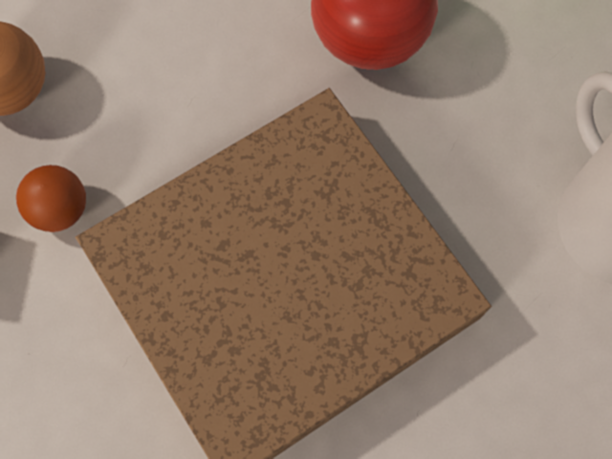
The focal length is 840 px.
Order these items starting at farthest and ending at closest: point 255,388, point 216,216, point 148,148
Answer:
point 148,148, point 216,216, point 255,388

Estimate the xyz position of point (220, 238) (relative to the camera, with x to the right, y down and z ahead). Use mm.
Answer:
(-48, 5, 477)

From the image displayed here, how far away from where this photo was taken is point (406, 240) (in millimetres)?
477

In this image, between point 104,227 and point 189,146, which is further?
point 189,146

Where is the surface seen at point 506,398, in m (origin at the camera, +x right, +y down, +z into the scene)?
(0.115, 0.097, 0.484)

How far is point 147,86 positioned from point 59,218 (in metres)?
0.112

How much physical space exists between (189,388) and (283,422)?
0.174ft

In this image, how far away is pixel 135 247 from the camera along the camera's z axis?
0.475m

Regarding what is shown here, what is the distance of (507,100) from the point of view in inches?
21.41

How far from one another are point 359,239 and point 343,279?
0.025 m

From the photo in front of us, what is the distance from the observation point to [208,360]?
0.455 m

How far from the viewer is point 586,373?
0.489m

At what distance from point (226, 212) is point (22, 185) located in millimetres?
118

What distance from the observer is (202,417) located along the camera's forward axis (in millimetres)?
445

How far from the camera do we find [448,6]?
0.566m

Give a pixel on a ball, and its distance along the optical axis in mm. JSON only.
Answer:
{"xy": [51, 198], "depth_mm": 479}

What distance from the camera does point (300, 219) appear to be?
0.481m

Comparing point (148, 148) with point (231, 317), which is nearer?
point (231, 317)
